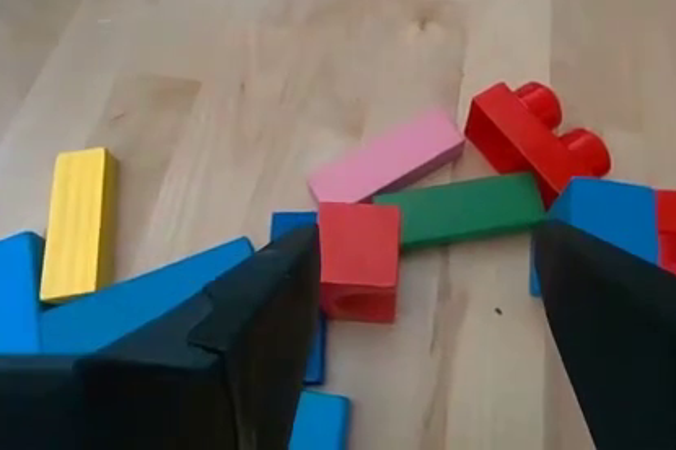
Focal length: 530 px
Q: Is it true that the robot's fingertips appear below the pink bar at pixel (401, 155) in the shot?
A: Yes
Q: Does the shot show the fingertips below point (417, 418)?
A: No
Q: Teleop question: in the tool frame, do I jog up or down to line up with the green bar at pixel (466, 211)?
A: Down
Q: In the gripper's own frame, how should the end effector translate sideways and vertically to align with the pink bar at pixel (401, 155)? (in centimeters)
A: Right by 0.2 cm; down by 2.7 cm
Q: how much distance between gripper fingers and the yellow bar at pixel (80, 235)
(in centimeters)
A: Around 18.9 cm
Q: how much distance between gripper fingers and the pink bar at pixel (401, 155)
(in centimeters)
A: Around 14.2 cm
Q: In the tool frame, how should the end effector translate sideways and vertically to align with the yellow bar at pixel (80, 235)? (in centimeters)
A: Left by 14.2 cm; down by 5.5 cm
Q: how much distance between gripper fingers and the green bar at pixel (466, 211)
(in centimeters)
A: Around 12.8 cm
